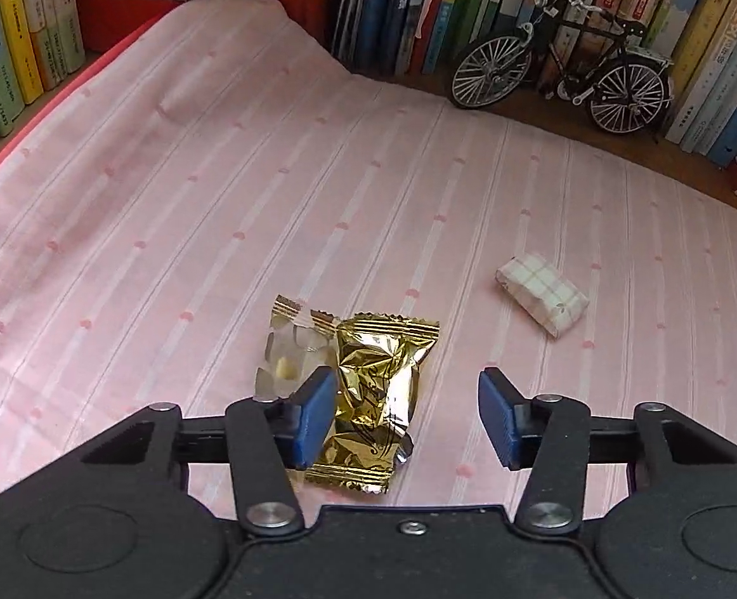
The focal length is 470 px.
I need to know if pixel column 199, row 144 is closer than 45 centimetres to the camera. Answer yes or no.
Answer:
yes
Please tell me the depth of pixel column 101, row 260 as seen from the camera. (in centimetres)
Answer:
The depth is 21.0 centimetres.
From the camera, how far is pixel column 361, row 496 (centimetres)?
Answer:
Roughly 16.8 centimetres.
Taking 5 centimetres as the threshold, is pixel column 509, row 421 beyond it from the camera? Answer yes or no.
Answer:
yes
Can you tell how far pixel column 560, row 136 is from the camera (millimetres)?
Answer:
The depth is 293 millimetres.
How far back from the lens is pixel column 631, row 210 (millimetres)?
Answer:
Depth: 264 millimetres.
